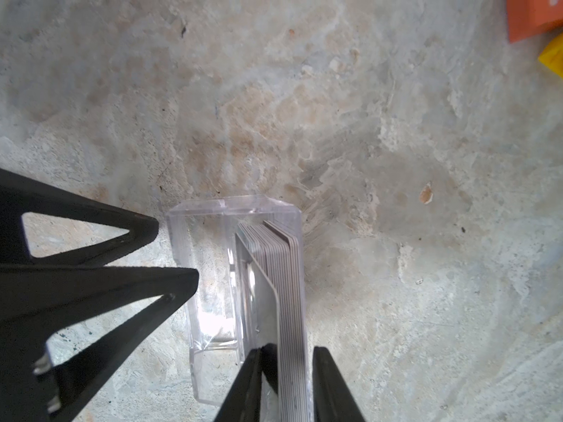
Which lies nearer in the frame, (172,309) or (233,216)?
(172,309)

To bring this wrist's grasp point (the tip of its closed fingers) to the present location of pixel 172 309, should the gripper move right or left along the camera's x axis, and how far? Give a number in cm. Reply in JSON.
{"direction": "left", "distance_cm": 5.5}

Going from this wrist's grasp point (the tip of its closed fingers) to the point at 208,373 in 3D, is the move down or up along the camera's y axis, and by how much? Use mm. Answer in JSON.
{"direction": "down", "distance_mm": 66}

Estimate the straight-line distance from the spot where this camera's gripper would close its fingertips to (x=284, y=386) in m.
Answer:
0.01

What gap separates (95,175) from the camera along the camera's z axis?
173 mm

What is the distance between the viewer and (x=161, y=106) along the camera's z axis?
16.3cm

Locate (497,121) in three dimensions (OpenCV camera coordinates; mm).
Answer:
(132, -51, 143)

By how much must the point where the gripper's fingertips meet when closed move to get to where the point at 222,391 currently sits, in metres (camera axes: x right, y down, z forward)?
(-0.051, 0.081, 0.093)

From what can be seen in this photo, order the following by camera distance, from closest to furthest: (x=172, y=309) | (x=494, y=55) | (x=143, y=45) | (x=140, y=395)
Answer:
(x=172, y=309) < (x=494, y=55) < (x=143, y=45) < (x=140, y=395)

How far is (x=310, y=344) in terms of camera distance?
0.17 m

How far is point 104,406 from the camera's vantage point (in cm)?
19.9

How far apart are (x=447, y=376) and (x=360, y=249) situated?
11.2 centimetres

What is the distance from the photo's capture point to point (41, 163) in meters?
0.18

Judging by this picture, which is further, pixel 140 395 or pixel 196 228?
pixel 140 395

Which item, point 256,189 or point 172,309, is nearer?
point 172,309

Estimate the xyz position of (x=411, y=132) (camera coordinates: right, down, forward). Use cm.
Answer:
(8.2, -4.6, 14.9)

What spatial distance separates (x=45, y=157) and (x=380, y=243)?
241 millimetres

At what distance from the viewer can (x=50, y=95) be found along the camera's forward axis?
16.9 cm

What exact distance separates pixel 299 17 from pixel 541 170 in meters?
0.17

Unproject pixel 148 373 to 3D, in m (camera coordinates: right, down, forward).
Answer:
(-0.108, 0.124, 0.190)

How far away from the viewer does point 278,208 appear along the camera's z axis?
15.8 cm

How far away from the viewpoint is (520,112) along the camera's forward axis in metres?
0.14

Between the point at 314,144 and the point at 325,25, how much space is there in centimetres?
6.4

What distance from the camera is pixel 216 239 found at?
0.17m

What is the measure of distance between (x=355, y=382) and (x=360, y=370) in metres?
0.01

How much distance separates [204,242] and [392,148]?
0.14m

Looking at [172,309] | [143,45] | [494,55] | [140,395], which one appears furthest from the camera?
[140,395]
